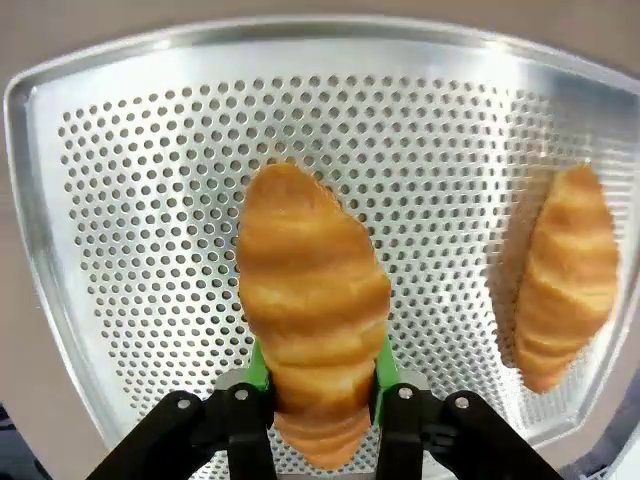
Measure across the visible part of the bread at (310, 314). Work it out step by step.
True size ≈ 4.8 cm
Opposite edges: (253, 330), (390, 292)
Size in pixels = sqrt((390 - 253)^2 + (330 - 292)^2) = 142 px
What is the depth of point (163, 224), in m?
0.161
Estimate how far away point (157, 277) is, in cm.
17.0
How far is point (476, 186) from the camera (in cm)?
17.1
